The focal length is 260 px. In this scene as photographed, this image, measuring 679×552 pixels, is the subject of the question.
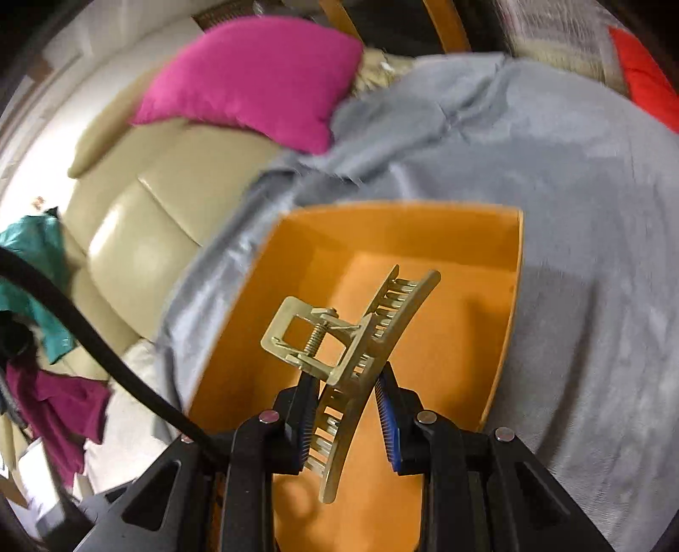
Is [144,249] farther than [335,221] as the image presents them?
Yes

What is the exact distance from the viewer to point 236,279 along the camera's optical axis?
0.33 m

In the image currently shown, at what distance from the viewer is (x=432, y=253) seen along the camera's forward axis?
7.30 inches

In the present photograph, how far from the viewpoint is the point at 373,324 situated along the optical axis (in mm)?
111

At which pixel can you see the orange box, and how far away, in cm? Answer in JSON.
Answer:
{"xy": [501, 297], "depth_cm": 15.4}

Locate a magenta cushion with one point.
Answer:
(255,77)

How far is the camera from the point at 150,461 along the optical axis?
0.24m

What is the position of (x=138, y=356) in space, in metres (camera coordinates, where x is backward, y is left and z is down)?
(-0.436, 0.450, 0.125)

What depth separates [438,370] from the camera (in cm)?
15.4

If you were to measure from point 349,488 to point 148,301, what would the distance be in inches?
17.11

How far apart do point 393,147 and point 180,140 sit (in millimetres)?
378

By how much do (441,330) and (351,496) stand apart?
0.419 ft

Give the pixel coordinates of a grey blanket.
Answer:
(573, 255)

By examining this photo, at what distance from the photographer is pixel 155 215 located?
1.127ft

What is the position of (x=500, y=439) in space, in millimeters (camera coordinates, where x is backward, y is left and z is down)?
(-64, -50, 44)

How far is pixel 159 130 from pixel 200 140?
0.534 feet

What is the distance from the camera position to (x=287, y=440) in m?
0.07

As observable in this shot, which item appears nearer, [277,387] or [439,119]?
[277,387]

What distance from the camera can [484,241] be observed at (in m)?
0.14

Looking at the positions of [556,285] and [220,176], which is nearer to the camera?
[556,285]
